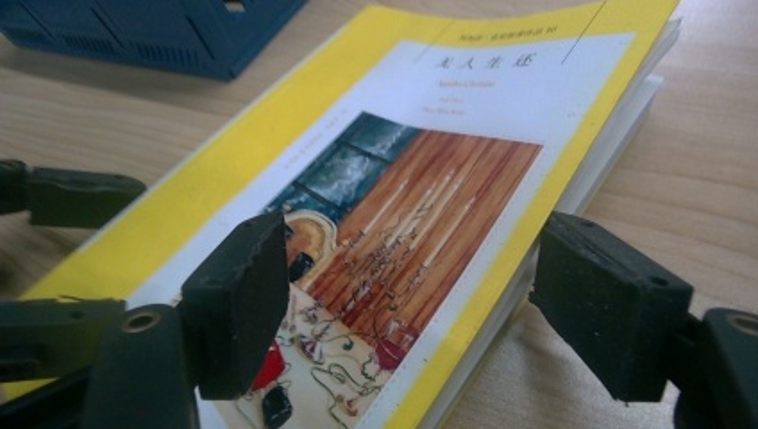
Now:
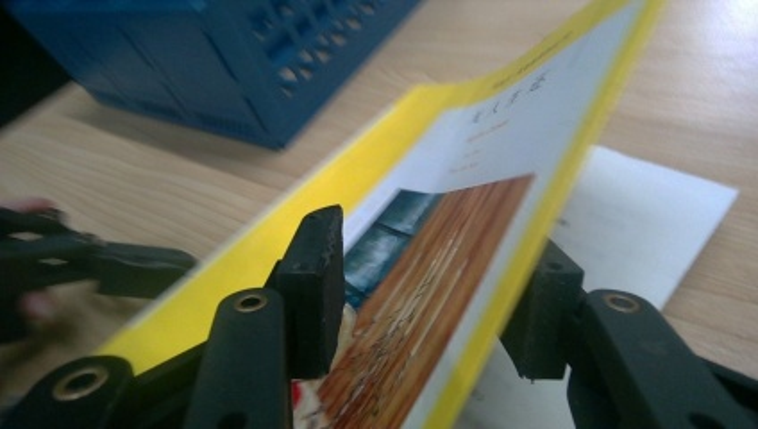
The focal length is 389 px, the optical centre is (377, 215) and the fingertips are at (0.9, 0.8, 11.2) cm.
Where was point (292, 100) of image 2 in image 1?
[238, 25]
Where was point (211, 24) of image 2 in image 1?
out of view
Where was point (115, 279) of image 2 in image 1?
[57, 203]
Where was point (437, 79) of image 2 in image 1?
[386, 4]
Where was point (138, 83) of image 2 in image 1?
[64, 13]
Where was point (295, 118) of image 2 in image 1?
[244, 46]
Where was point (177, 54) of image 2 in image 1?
out of view
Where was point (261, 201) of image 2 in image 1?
[210, 128]
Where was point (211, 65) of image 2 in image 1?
out of view
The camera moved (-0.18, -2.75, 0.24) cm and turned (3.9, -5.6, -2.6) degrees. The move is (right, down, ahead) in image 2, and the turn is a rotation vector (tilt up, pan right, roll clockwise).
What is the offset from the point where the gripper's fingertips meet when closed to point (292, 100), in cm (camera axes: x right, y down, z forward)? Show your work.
In image 1: (238, 25)
Lens distortion: small
Corrected for the turn = (238, 25) rotated by (-3.9, 5.6, 2.6) degrees = (291, 57)
Disparity in y = 57 - 100 = -43 px
Pixels from centre = 57 - 215 = -158 px
Depth = (focal length × move down - pixels from centre × move ahead) / disparity = (389 × (-2.75) - (-158) × 0.24) / (-43) = (-1069.75 - (-37.92)) / (-43) = -1031.83 / (-43) = 24.0 cm
Right of the camera = (x - centre x) × depth / focal length = (292 - 377) × 24.0 / 389 = -5.2 cm
Down from the camera = (y - centre y) × depth / focal length = (100 - 215) × 24.0 / 389 = -7.1 cm
From the fingertips = (right, down, depth) - fingertips = (-5.2, -7.1, 24.0) - (0.9, 0.8, 11.2) = (-6.1, -7.9, 12.8) cm
Is that point where the fingertips would close? no
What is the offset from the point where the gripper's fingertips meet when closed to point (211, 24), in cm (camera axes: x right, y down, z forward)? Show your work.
In image 1: out of view, so can't triangulate
Estimated depth ≈ 17.9 cm
Right of the camera = (x - centre x) × depth / focal length = (211 - 377) × 17.9 / 389 = -7.6 cm
Down from the camera = (y - centre y) × depth / focal length = (24 - 215) × 17.9 / 389 = -8.8 cm
From the fingertips = (right, down, depth) - fingertips = (-7.6, -8.8, 17.9) - (0.9, 0.8, 11.2) = (-8.5, -9.6, 6.7) cm
Is that point where the fingertips would close? no
